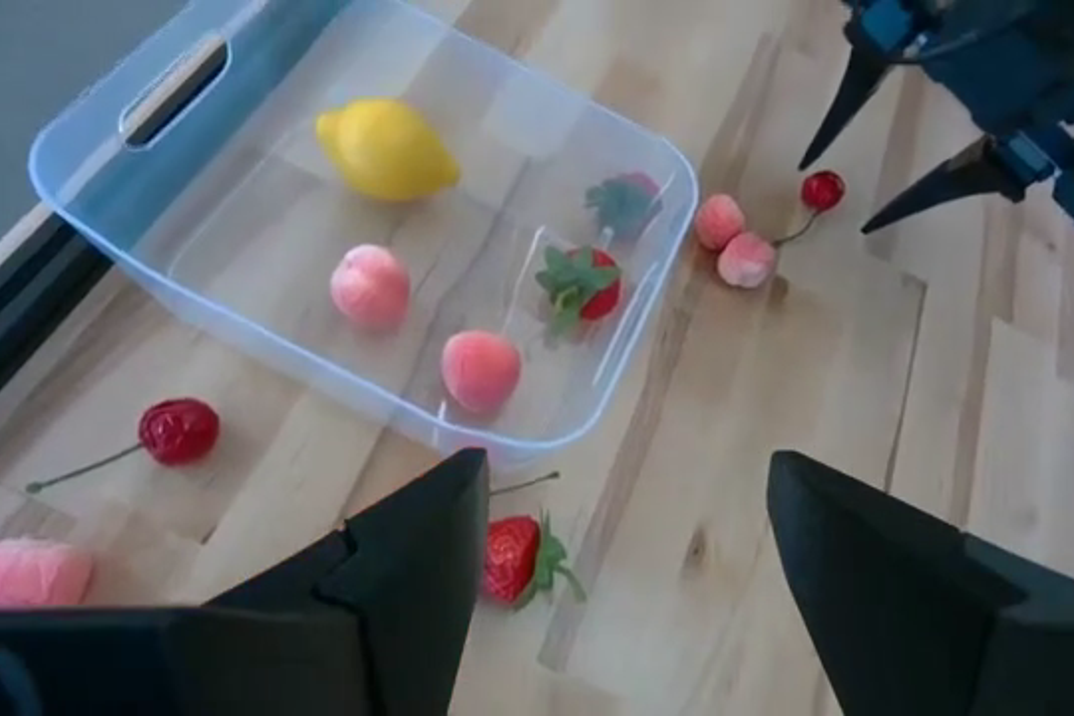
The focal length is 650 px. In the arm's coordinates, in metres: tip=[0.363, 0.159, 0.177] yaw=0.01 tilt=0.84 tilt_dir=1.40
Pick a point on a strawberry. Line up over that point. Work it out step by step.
Strawberry: pixel (514, 557)
Going straight down, the gripper lands at: (525, 593)
Offset right in the image ~ -0.005 m
Offset up in the image ~ 0.012 m
Image right, in the arm's axes = (cos(yaw), sin(yaw)) = (cos(0.01), sin(0.01)) = (1.000, 0.010)
Image up, in the arm's axes = (-sin(yaw), cos(yaw)) = (-0.010, 1.000)
Move = offset right * image right + offset up * image up = -0.005 * (1.000, 0.010) + 0.012 * (-0.010, 1.000) = (-0.005, 0.012) m
Target = tip + move = (0.363, 0.159) + (-0.005, 0.012) = (0.358, 0.171) m
Length of the move = sqrt((-0.005)**2 + 0.012**2) = 0.013 m
Lined up before the move (within 0.02 m)? 0.013 < 0.02, so yes
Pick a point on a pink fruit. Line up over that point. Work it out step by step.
Pink fruit: pixel (30, 573)
Going straight down, the gripper lands at: (525, 593)
Offset right in the image ~ -0.157 m
Offset up in the image ~ 0.001 m
Image right, in the arm's axes = (cos(yaw), sin(yaw)) = (cos(0.01), sin(0.01)) = (1.000, 0.010)
Image up, in the arm's axes = (-sin(yaw), cos(yaw)) = (-0.010, 1.000)
Move = offset right * image right + offset up * image up = -0.157 * (1.000, 0.010) + 0.001 * (-0.010, 1.000) = (-0.157, -0.001) m
Target = tip + move = (0.363, 0.159) + (-0.157, -0.001) = (0.206, 0.158) m
Length of the move = sqrt((-0.157)**2 + (-0.001)**2) = 0.157 m
Lined up before the move (within 0.02 m)? 0.157 >= 0.02, so no
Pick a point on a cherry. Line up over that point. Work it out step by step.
Cherry: pixel (181, 430)
Going straight down, the gripper lands at: (525, 593)
Offset right in the image ~ -0.126 m
Offset up in the image ~ 0.052 m
Image right, in the arm's axes = (cos(yaw), sin(yaw)) = (cos(0.01), sin(0.01)) = (1.000, 0.010)
Image up, in the arm's axes = (-sin(yaw), cos(yaw)) = (-0.010, 1.000)
Move = offset right * image right + offset up * image up = -0.126 * (1.000, 0.010) + 0.052 * (-0.010, 1.000) = (-0.127, 0.051) m
Target = tip + move = (0.363, 0.159) + (-0.127, 0.051) = (0.236, 0.210) m
Length of the move = sqrt((-0.127)**2 + 0.051**2) = 0.137 m
Lined up before the move (within 0.02 m)? 0.137 >= 0.02, so no
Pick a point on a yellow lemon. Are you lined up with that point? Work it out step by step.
Yellow lemon: pixel (388, 148)
Going straight down, the gripper lands at: (525, 593)
Offset right in the image ~ -0.068 m
Offset up in the image ~ 0.175 m
Image right, in the arm's axes = (cos(yaw), sin(yaw)) = (cos(0.01), sin(0.01)) = (1.000, 0.010)
Image up, in the arm's axes = (-sin(yaw), cos(yaw)) = (-0.010, 1.000)
Move = offset right * image right + offset up * image up = -0.068 * (1.000, 0.010) + 0.175 * (-0.010, 1.000) = (-0.070, 0.174) m
Target = tip + move = (0.363, 0.159) + (-0.070, 0.174) = (0.293, 0.333) m
Length of the move = sqrt((-0.070)**2 + 0.174**2) = 0.188 m
Lined up (within 0.02 m)? 0.188 >= 0.02, so no
